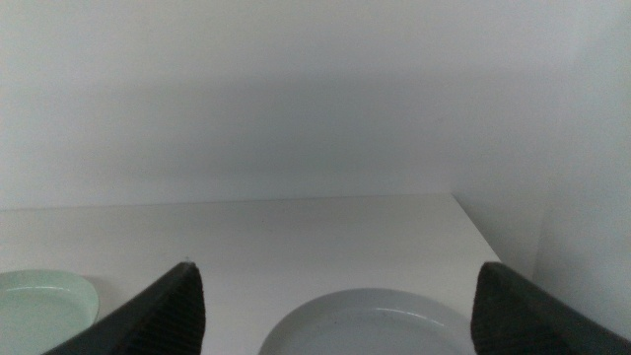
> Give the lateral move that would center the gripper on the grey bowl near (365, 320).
Right by 39 mm
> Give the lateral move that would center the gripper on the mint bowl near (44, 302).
Left by 270 mm
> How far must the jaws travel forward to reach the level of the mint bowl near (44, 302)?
~264 mm
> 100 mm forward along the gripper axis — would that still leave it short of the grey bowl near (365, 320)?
Yes
